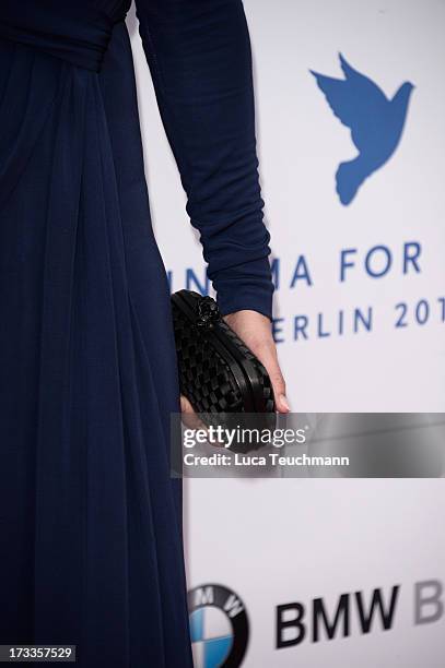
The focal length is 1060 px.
Quick one: depth of the black clutch bag? Round it.
Answer:
Depth: 106 cm.
